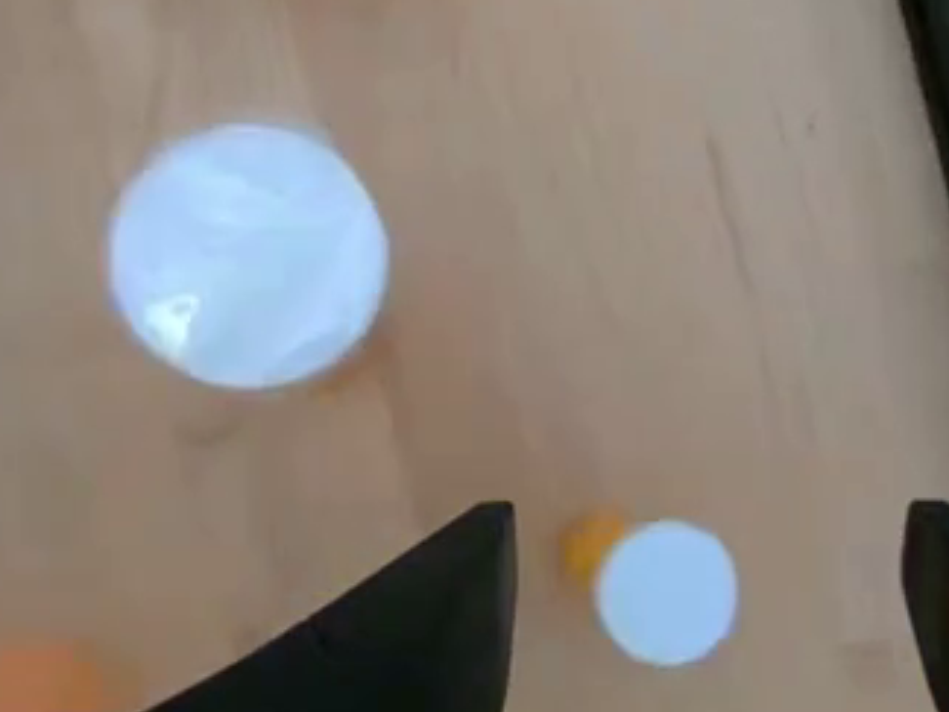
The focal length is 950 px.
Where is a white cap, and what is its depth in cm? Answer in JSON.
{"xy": [250, 250], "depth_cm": 15.7}
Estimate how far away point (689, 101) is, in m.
0.244
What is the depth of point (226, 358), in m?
0.155
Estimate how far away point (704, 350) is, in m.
0.240
